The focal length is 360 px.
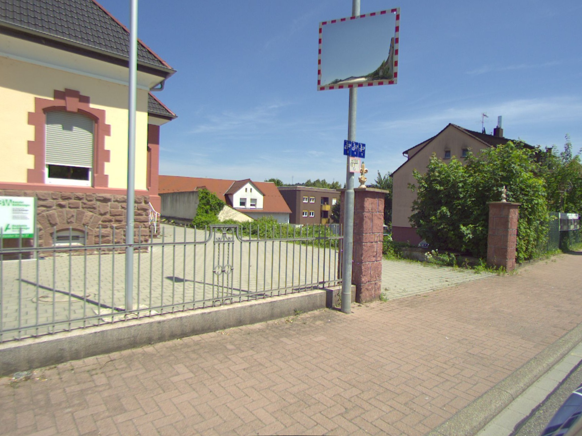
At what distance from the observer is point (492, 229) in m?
9.49

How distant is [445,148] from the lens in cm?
3679

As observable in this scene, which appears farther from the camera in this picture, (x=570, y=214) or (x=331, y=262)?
(x=570, y=214)

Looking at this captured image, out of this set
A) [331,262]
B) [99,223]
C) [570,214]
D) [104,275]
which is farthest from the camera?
[570,214]

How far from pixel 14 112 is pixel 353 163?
9.41 m

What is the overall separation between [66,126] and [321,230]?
354 inches

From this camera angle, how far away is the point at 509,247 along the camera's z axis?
9.18 metres

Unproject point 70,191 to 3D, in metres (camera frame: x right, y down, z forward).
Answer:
(-6.21, -0.73, 10.23)

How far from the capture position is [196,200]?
27897mm

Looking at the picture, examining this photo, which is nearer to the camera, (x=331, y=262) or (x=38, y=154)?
(x=331, y=262)

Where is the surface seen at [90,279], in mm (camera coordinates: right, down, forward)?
(-3672, 1093, 6676)

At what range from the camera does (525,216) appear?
1031cm

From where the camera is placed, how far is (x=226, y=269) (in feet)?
27.2

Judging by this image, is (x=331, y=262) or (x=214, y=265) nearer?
(x=331, y=262)

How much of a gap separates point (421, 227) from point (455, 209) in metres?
1.16

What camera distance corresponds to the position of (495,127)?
122 ft

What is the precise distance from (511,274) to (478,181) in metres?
3.02

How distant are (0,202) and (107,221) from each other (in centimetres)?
254

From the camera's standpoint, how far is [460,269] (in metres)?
9.28

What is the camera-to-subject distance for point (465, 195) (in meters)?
10.6

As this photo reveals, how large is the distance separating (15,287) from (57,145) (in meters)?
5.75

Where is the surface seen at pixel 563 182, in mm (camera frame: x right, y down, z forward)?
(12278, -1548, 16090)

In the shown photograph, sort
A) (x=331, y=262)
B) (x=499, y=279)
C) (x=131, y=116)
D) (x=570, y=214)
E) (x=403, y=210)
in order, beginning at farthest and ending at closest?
(x=403, y=210) → (x=570, y=214) → (x=499, y=279) → (x=331, y=262) → (x=131, y=116)
